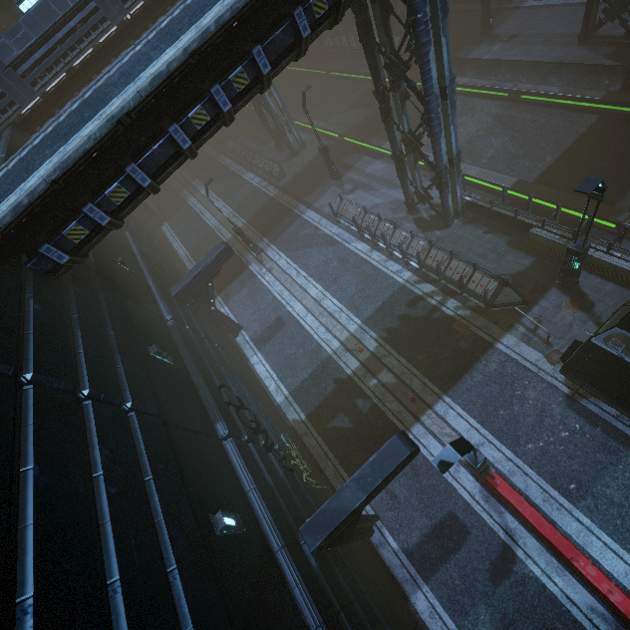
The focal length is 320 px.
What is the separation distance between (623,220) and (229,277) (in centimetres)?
2075

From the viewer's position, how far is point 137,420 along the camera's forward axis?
6.41 metres

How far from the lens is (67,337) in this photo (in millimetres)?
6680

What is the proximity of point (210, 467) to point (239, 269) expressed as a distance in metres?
16.2

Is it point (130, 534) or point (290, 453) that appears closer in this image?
point (130, 534)

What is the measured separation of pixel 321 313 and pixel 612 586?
1355cm

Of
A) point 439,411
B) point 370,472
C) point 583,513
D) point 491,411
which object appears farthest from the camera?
point 439,411

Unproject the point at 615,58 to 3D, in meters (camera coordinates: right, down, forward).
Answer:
(15.84, -13.54, 16.80)

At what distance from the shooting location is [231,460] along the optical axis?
28.2ft

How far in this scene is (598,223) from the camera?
46.1 ft

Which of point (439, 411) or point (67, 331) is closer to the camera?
point (67, 331)

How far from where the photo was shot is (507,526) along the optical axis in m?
10.0

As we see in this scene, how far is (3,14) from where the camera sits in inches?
1151

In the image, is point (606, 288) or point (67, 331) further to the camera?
point (606, 288)

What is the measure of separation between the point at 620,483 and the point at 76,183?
1637cm

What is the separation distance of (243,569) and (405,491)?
7593 millimetres

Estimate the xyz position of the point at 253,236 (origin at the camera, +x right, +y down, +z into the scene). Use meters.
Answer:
(-4.44, -5.69, 23.17)

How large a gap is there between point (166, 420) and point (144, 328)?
4.15 m

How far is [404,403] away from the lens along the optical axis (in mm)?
13127

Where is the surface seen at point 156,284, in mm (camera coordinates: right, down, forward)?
(-7272, -1396, 14622)

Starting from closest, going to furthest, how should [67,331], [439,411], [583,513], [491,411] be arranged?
1. [67,331]
2. [583,513]
3. [491,411]
4. [439,411]

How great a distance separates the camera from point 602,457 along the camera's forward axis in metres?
9.84

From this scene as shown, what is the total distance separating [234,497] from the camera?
7.36m
